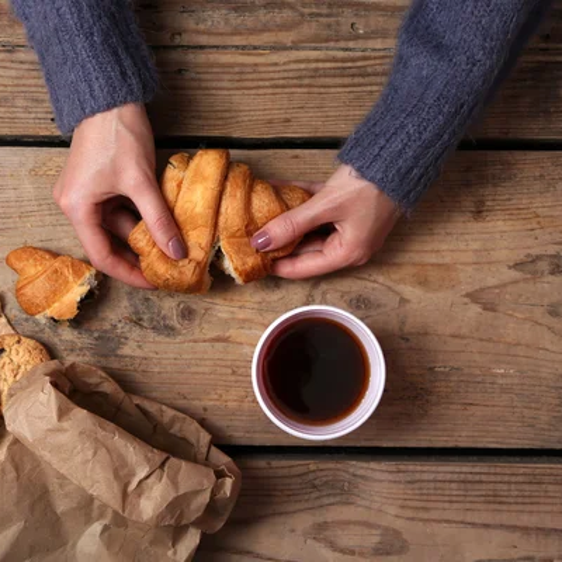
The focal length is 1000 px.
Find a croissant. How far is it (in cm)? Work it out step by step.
Pixel: (214, 222)
Edges: (145, 276), (266, 181)
Span in pixels = √((266 - 145)² + (276 - 181)²) = 154 px
Physical span ≈ 10.4 cm
Depth = focal length · physical span / span in pixels = 1000 · 10.4 / 154 = 67.5 cm
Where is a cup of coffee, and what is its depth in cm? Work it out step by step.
Pixel: (318, 373)
Edges: (287, 312), (349, 432)
Span in pixels = √((349 - 287)² + (432 - 312)²) = 135 px
Physical span ≈ 9.3 cm
Depth = focal length · physical span / span in pixels = 1000 · 9.3 / 135 = 68.9 cm
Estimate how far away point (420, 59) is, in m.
0.655
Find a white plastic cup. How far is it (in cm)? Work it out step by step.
Pixel: (366, 399)
Edges: (297, 436), (347, 312)
Span in pixels = √((347 - 297)² + (436 - 312)²) = 134 px
Physical span ≈ 9.1 cm
Depth = focal length · physical span / span in pixels = 1000 · 9.1 / 134 = 67.9 cm
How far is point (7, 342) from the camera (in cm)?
72.4
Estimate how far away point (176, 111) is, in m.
0.750
